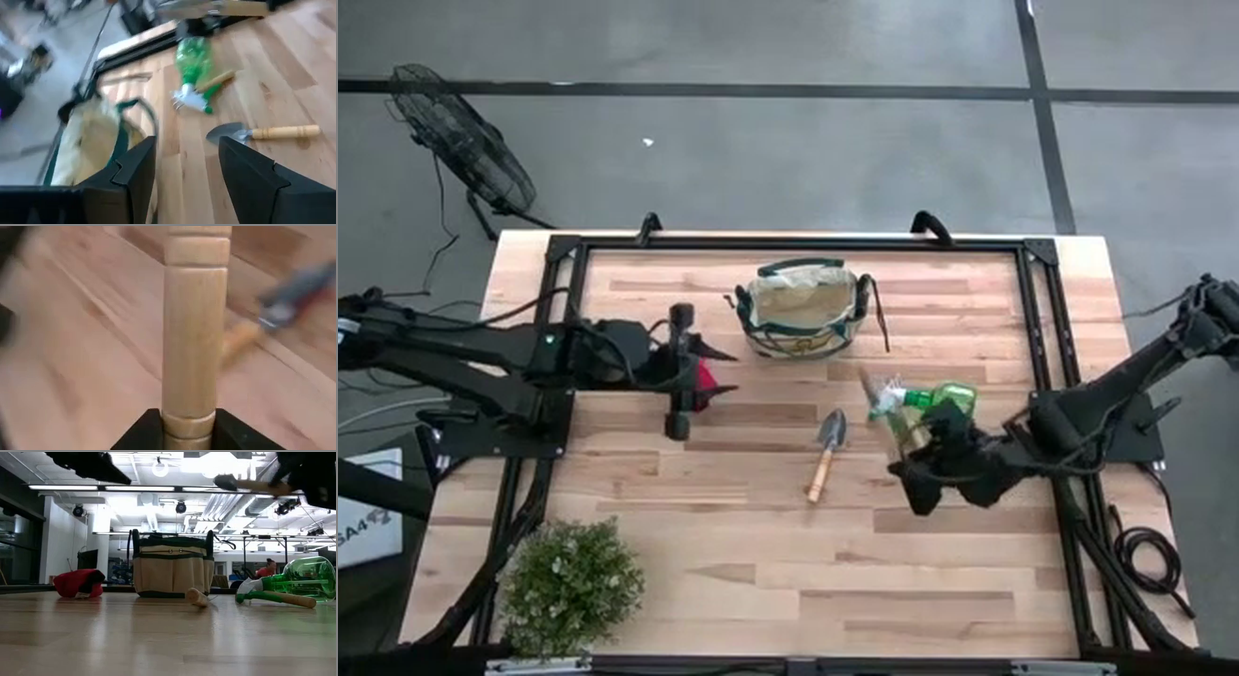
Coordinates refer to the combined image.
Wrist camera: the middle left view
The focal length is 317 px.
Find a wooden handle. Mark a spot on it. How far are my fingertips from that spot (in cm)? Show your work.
Where the fingertips would meet: at (190, 419), depth: about 10.9 cm
Wooden handle: at (195, 317), depth: about 8.1 cm
Forward = object depth - fingertip depth = 8.1 - 10.9 = -2.8 cm
Right of the fingertips: about -0.2 cm
Down from the fingertips: about -3.1 cm
Straight-line distance = sqrt(forward^2 + right^2 + down^2) = sqrt((-2.8)^2 + (-0.2)^2 + (-3.1)^2) = 4.2 cm
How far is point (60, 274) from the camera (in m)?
0.470
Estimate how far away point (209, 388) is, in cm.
8.8
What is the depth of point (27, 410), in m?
0.432
